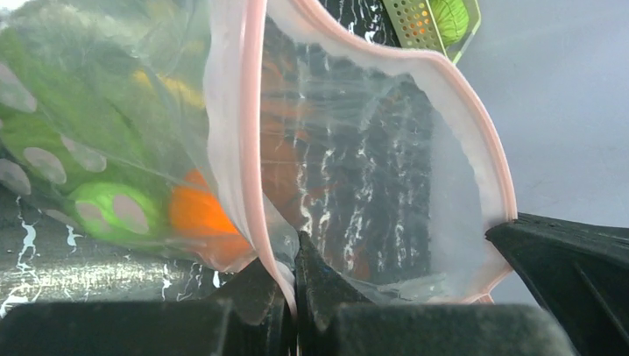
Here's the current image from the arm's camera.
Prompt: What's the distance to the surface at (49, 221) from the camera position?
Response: 0.33m

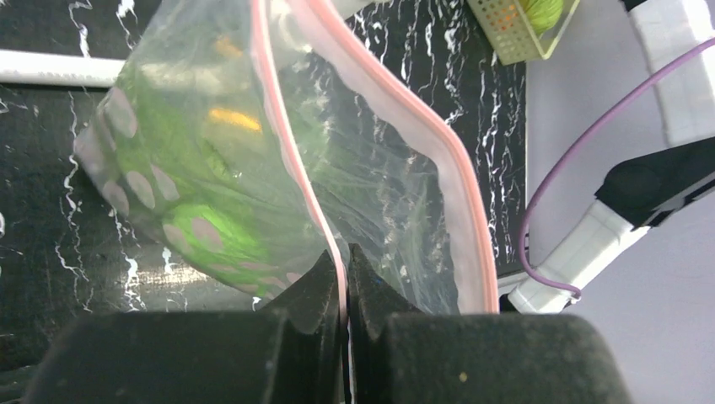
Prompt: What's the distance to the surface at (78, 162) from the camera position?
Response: 0.34m

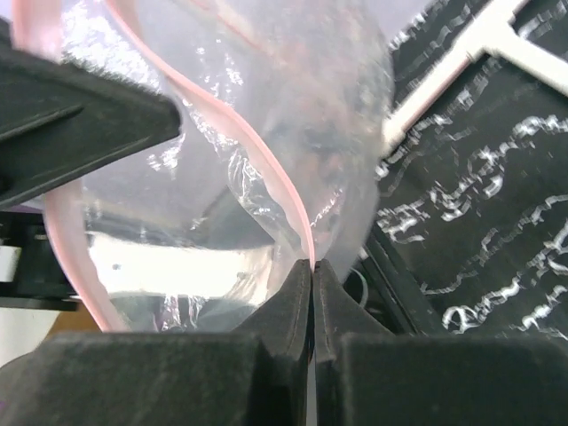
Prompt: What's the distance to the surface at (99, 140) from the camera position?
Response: 0.16m

